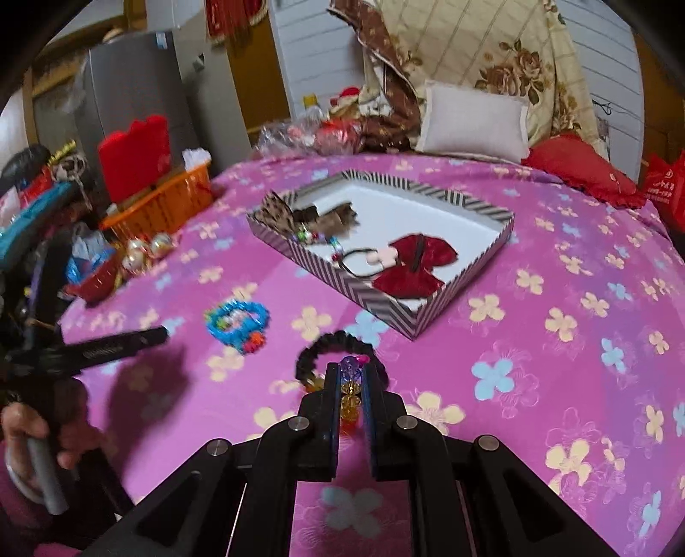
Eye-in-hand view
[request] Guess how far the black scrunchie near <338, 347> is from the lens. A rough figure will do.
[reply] Approximately 9 in.
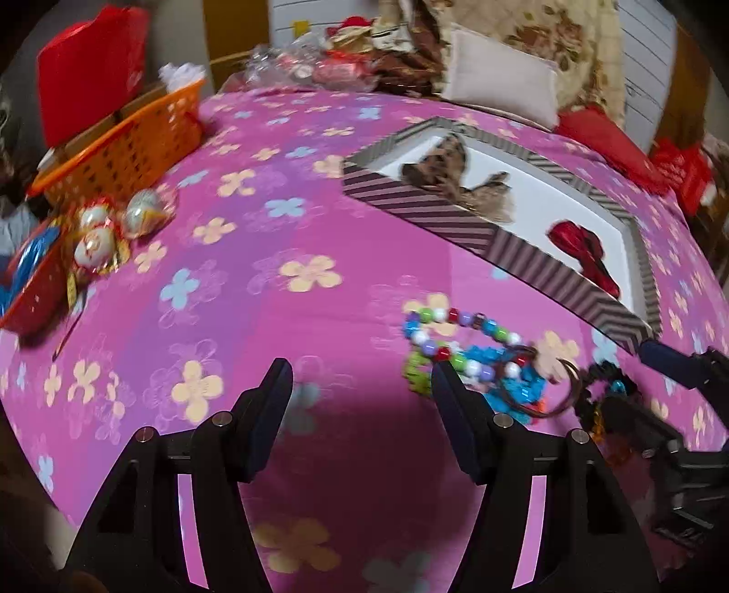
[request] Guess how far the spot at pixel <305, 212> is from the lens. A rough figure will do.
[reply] Approximately 10 in.
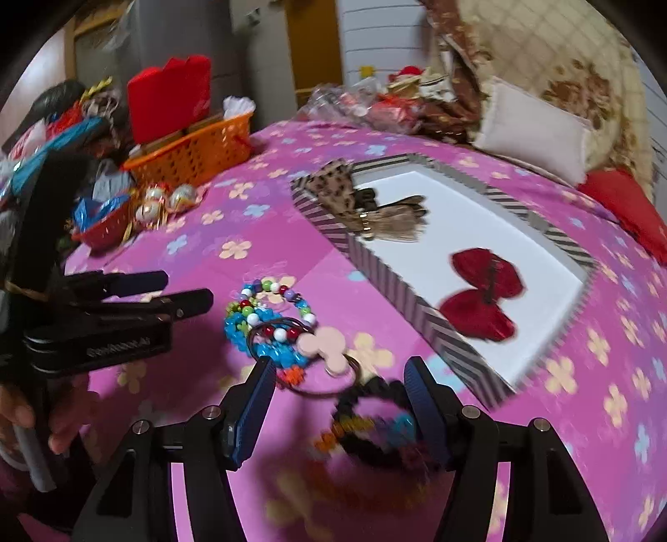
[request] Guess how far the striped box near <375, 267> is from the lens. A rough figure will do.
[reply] Approximately 8 in.
